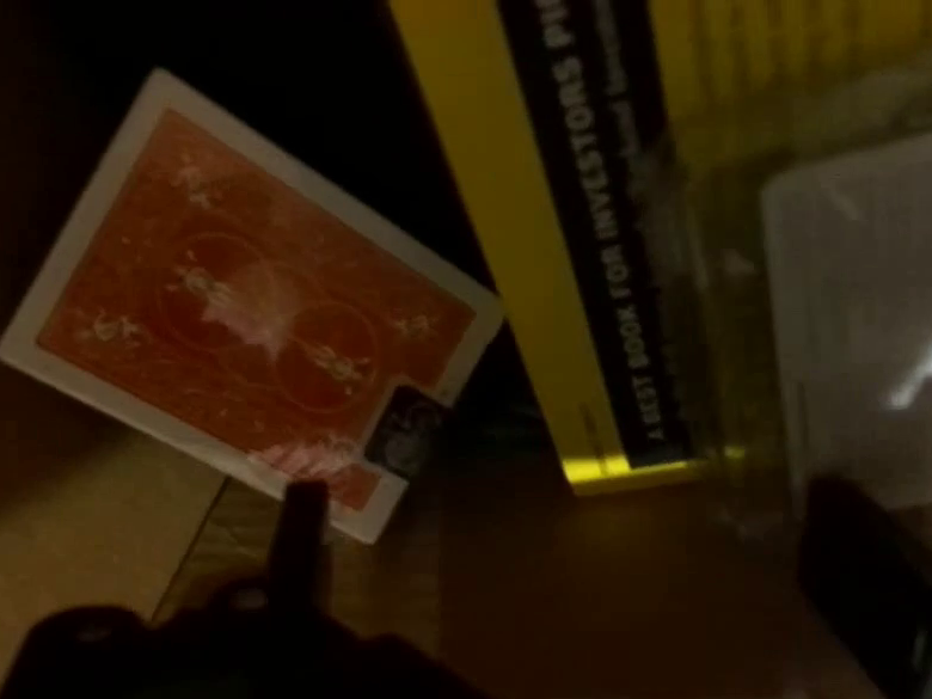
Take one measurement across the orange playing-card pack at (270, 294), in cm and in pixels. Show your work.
Real span ≈ 6.5 cm
Edges: (183, 450), (333, 185)
Apparent span = √((333 − 183)² + (450 − 185)²) = 305 px
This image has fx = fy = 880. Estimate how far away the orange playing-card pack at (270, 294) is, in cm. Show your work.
Distance = focal length × real span ÷ apparent span = 880 × 6.5 ÷ 305 = 18.8 cm
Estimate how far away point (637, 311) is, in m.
0.153
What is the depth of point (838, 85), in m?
0.124
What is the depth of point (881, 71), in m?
0.122
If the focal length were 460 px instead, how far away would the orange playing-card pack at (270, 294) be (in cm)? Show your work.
Distance = focal length × real span ÷ apparent span = 460 × 6.5 ÷ 305 = 9.8 cm
